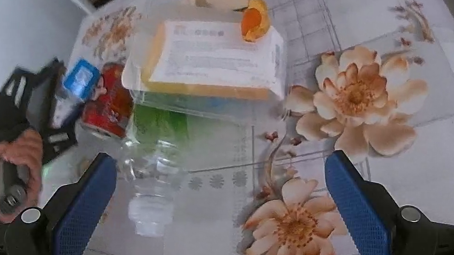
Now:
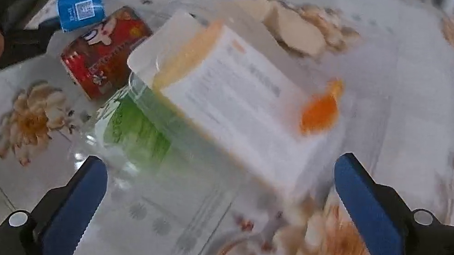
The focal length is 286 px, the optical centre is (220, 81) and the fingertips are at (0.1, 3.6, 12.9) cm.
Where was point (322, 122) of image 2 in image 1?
[256, 26]
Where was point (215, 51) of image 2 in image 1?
[168, 38]
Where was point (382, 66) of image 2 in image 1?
out of view
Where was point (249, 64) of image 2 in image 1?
[194, 31]
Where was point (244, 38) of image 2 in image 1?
[178, 19]
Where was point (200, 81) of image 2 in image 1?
[168, 60]
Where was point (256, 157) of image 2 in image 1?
[231, 78]
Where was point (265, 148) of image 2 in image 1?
[235, 69]
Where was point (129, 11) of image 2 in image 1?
[108, 65]
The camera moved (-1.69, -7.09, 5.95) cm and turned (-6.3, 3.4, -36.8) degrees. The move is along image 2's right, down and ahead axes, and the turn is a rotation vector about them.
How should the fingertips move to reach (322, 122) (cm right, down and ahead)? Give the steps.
In image 1: (256, 26)
Lens distortion: small
Without the rotation = (256, 26) rotated by (6.3, -3.4, 36.8) degrees = (276, 23)
Disparity in y = 23 - 122 = -99 px
Pixels from centre = 23 - 81 = -58 px
Depth = (focal length * move down - pixels from centre * move ahead) / disparity = (286 * (-7.09) - (-58) * 5.95) / (-99) = (-2027.74 - (-345.1)) / (-99) = -1682.64 / (-99) = 17.0 cm
Right of the camera: about 6.4 cm
Down from the camera: about 2.5 cm
From the fingertips = (right, down, depth) - fingertips = (6.4, 2.5, 17.0) - (0.1, 3.6, 12.9) = (6.3, -1.1, 4.1) cm
If I closed now, would that point be between the fingertips? no
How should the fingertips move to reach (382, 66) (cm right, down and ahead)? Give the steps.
In image 1: out of view, so can't triangulate
Estimated depth: about 27.3 cm
Right of the camera: about 17.6 cm
Down from the camera: about -1.7 cm
From the fingertips = (right, down, depth) - fingertips = (17.6, -1.7, 27.3) - (0.1, 3.6, 12.9) = (17.5, -5.3, 14.4) cm
If I closed now, would that point be between the fingertips? no
